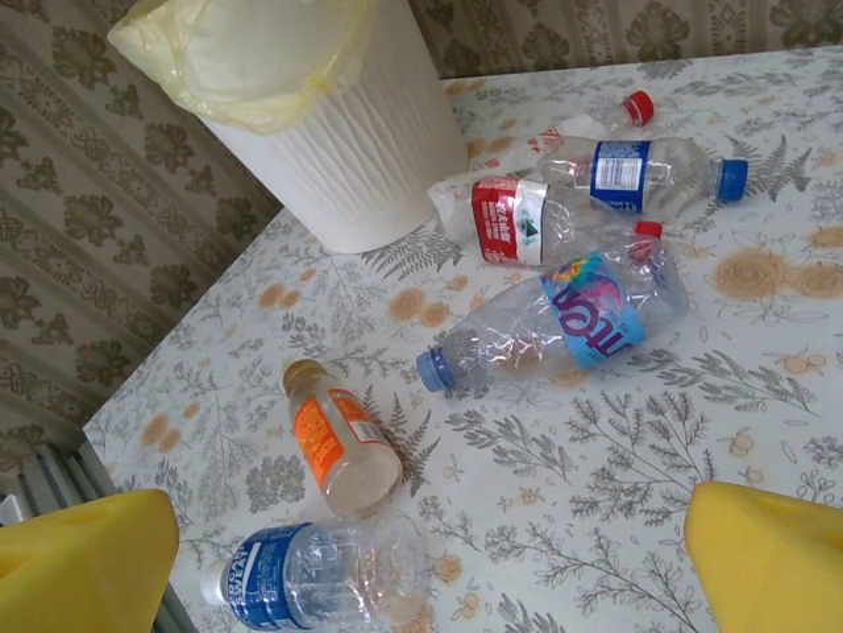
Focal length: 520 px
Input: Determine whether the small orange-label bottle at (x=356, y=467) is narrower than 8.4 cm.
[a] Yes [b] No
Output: a
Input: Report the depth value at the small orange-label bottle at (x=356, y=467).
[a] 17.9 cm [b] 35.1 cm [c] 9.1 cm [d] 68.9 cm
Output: b
